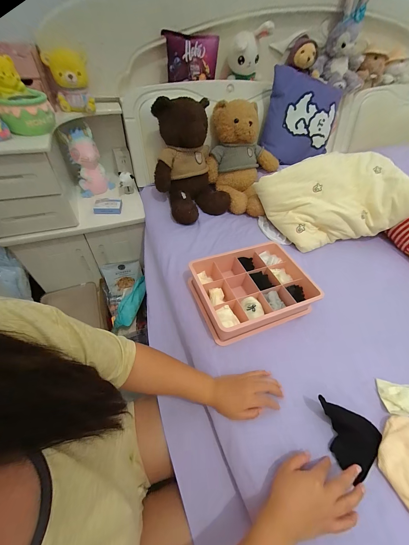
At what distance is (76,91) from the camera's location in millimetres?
732

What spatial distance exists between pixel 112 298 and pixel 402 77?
191.3 centimetres

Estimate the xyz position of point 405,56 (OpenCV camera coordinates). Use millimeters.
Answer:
(1044, -1120, 1140)

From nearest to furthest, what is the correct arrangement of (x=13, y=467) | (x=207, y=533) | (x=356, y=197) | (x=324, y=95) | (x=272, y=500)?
(x=13, y=467), (x=272, y=500), (x=207, y=533), (x=356, y=197), (x=324, y=95)

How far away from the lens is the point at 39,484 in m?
0.19

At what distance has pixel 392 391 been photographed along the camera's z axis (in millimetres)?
481

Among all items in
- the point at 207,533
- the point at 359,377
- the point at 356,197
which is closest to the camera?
the point at 207,533

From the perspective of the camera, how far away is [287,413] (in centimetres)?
45.4

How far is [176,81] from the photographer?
824mm

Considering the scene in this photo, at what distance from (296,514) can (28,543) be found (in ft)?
1.11

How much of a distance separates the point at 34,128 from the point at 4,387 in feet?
2.37

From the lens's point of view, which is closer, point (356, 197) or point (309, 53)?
point (356, 197)

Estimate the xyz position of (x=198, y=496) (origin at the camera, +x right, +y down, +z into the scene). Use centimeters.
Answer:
(-1.2, 42.3, 41.5)

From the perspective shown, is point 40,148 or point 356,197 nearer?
point 40,148

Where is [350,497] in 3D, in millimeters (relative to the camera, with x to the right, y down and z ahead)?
(229, 352, 344)

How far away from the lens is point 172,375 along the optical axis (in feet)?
1.42

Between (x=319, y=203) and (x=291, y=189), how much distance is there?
0.350ft

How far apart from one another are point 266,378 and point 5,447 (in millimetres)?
418

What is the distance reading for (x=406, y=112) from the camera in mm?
1351

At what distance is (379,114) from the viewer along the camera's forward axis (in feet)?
4.23

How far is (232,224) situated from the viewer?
2.784ft

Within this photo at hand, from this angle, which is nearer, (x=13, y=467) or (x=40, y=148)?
(x=13, y=467)

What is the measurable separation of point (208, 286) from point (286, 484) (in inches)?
15.94
